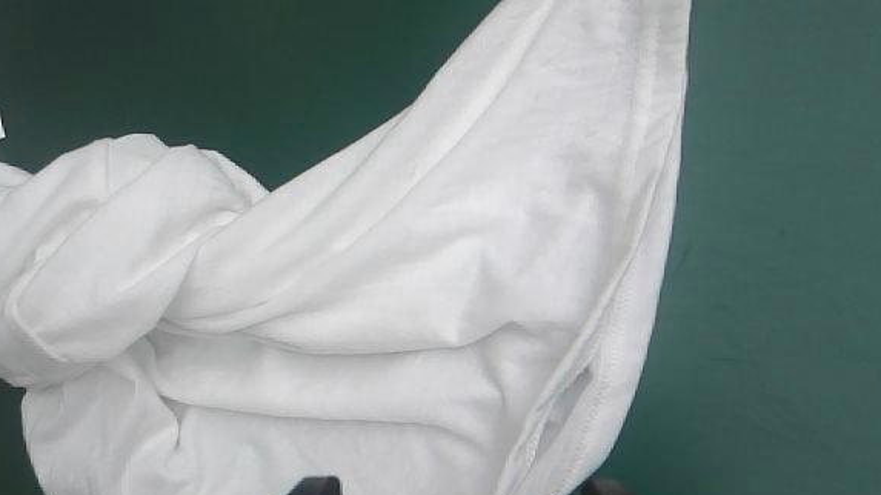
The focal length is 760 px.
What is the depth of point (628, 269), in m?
0.297
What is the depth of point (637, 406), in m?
0.304
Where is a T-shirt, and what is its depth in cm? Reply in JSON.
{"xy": [377, 308], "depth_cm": 29.1}
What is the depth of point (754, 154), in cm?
30.7
